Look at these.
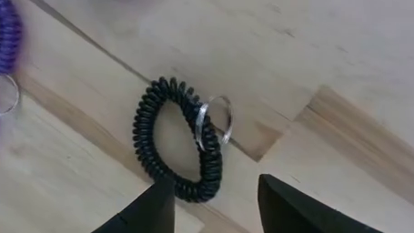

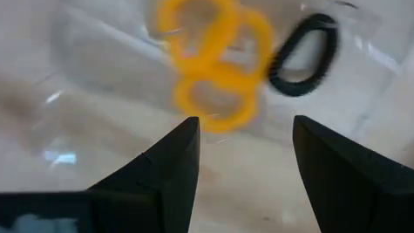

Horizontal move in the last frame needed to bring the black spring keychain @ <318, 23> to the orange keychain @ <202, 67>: left.
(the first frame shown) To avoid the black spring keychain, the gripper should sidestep right.
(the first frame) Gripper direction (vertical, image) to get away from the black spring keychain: down.
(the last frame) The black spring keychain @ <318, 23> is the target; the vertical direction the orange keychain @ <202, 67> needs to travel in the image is up.
